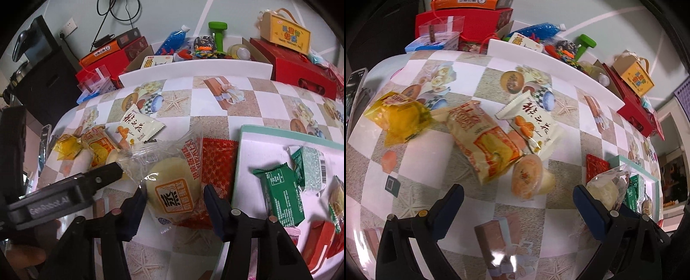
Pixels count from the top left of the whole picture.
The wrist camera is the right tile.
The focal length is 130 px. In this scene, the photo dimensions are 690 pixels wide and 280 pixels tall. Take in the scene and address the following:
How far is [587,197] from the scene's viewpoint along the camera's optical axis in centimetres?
8.5

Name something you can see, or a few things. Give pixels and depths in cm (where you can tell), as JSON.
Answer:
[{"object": "phone", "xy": [354, 85]}, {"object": "white board", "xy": [550, 58], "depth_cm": 23.5}, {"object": "orange cake pack", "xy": [483, 137], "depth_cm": 11.8}, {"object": "checkered tablecloth", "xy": [431, 161], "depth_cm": 12.8}, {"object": "jelly cup", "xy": [528, 179], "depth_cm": 13.0}, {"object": "white cracker packet", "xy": [533, 120], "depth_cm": 16.7}]

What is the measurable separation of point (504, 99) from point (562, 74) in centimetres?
17.2

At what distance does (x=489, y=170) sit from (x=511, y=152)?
3.1 centimetres

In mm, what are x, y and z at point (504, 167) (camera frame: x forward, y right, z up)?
(128, -13, -19)

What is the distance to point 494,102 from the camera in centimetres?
18.2

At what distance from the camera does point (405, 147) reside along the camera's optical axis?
122 millimetres

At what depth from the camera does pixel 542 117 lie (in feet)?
0.574

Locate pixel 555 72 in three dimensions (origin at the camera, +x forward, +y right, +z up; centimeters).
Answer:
(25.9, 8.7, 17.4)

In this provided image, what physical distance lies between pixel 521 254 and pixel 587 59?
0.693 m

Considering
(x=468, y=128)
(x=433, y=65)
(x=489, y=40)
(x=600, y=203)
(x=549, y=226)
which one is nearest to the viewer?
(x=600, y=203)

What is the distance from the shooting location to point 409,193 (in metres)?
0.106

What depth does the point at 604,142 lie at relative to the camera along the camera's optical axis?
229 mm

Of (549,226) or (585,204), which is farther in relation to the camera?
(549,226)

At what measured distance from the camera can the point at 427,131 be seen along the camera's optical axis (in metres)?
0.139

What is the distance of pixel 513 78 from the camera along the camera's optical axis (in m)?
0.203

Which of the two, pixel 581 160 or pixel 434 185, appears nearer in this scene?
pixel 434 185

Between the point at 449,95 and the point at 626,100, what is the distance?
0.519 meters
